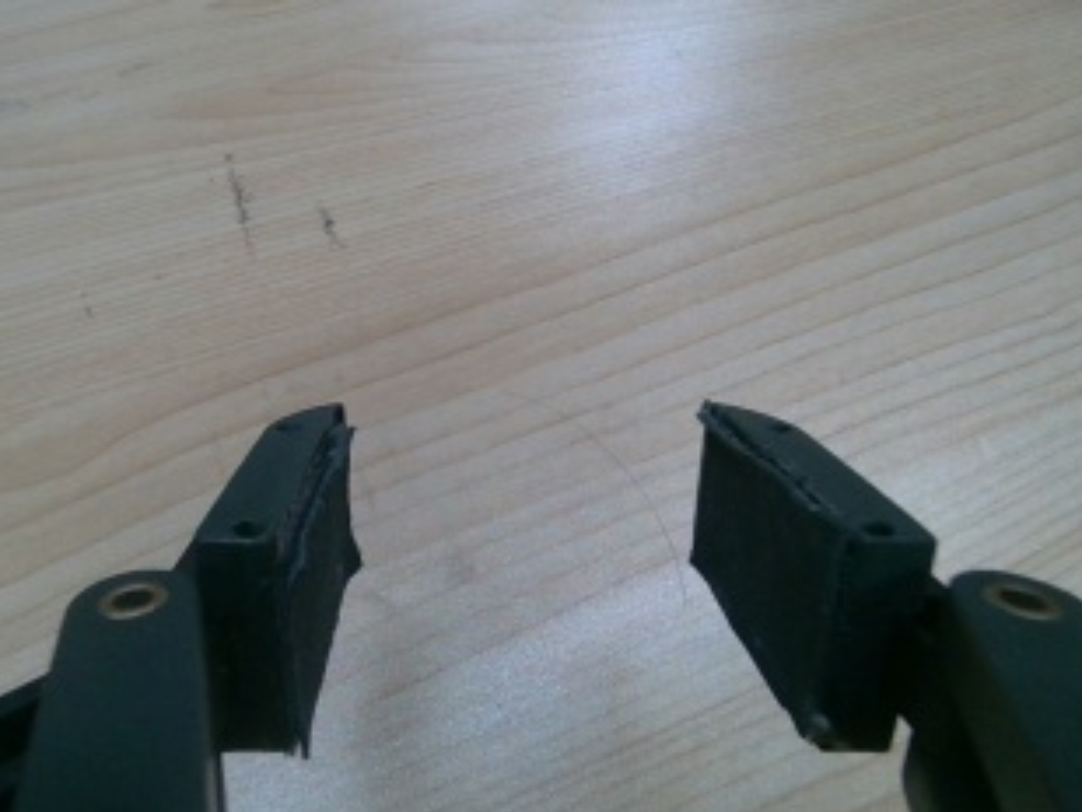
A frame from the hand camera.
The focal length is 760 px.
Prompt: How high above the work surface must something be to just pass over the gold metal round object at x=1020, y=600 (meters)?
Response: 0.062 m

